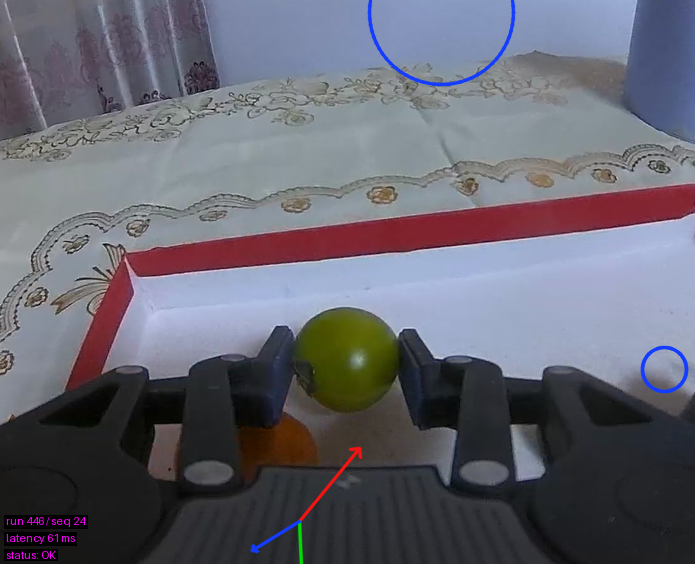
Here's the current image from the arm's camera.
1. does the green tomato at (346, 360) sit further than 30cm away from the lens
no
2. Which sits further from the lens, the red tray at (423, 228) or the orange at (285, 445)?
As for the orange at (285, 445) and the red tray at (423, 228), the farther away is the red tray.
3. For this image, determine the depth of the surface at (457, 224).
By my estimate, the surface at (457, 224) is 20.5cm from the camera.
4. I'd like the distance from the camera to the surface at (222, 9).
The scene depth at the surface at (222, 9) is 99.4cm.
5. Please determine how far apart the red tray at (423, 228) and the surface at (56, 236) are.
The estimated distance from the surface at (56, 236) to the red tray at (423, 228) is 24.9cm.
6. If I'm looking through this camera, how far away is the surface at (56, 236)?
The range from the camera to the surface at (56, 236) is 28.3cm.
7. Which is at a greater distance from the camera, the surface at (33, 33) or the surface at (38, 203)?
Of the surface at (33, 33) and the surface at (38, 203), the one farther from the camera is the surface at (33, 33).
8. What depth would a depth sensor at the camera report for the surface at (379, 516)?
By my estimate, the surface at (379, 516) is 5.7cm from the camera.
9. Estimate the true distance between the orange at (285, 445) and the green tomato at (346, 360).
Going straight from the orange at (285, 445) to the green tomato at (346, 360) covers 3.1cm.
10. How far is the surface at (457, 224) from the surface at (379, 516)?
The distance from the surface at (457, 224) to the surface at (379, 516) is 16.5cm.
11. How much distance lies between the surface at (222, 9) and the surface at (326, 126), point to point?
The direct distance between the surface at (222, 9) and the surface at (326, 126) works out to 88.1cm.
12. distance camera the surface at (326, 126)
Looking through the camera, the surface at (326, 126) is about 36.5cm away.
